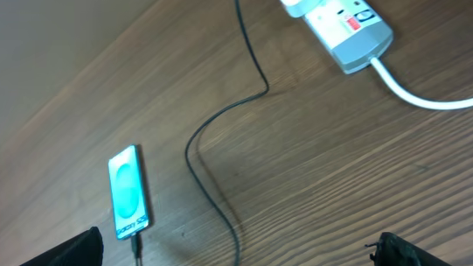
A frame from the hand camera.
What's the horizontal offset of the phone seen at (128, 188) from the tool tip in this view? 0.183 m to the left, more or less.
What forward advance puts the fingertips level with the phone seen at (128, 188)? 0.315 m more.
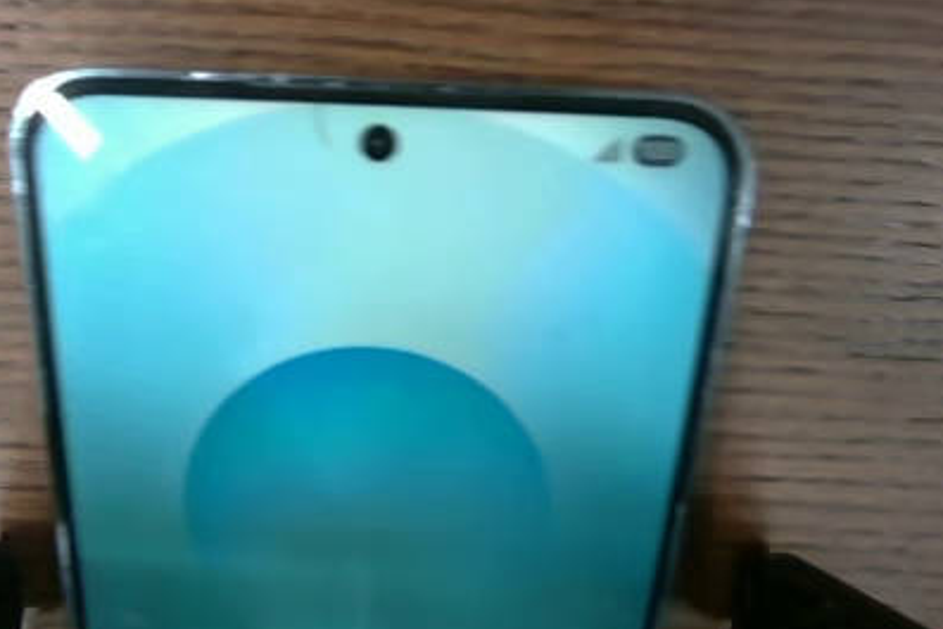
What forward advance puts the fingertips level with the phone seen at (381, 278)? 0.007 m more.
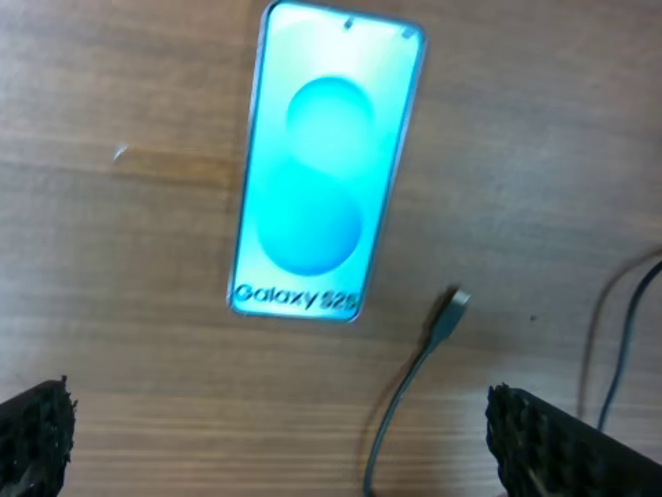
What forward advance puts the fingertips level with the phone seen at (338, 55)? 0.138 m more.
